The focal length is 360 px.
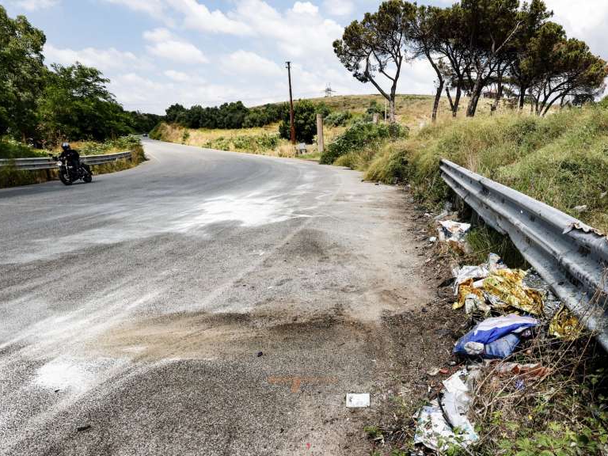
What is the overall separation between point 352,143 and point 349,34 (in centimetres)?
1505

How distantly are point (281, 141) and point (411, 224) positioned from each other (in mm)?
40354

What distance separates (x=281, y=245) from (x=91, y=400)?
330 centimetres

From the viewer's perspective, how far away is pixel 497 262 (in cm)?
342

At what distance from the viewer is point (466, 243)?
4338mm

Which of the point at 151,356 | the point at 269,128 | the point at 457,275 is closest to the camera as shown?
the point at 151,356

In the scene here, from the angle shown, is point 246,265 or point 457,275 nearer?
point 457,275

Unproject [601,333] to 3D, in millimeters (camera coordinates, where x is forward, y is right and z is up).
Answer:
(1830, 1491, -530)

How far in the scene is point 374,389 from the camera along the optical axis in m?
2.21

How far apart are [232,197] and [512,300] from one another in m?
7.60

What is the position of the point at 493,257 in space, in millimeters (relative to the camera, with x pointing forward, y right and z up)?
(3474, 1810, -283)

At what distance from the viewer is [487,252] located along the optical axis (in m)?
4.01

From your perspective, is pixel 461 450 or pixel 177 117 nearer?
pixel 461 450

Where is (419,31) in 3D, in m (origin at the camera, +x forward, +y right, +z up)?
(28.60, 9.07, 15.51)

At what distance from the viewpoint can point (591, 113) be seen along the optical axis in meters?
7.81

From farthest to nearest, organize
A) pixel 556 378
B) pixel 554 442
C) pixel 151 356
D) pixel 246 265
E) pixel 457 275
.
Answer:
pixel 246 265 > pixel 457 275 > pixel 151 356 > pixel 556 378 > pixel 554 442

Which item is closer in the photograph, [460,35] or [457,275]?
[457,275]

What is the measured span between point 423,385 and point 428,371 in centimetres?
15

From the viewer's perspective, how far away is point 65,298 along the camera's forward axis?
11.4ft

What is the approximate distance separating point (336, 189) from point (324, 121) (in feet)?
175

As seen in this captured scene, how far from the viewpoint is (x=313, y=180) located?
13.2 m

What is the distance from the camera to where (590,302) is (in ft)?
6.29

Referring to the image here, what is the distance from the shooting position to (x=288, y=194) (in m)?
9.81
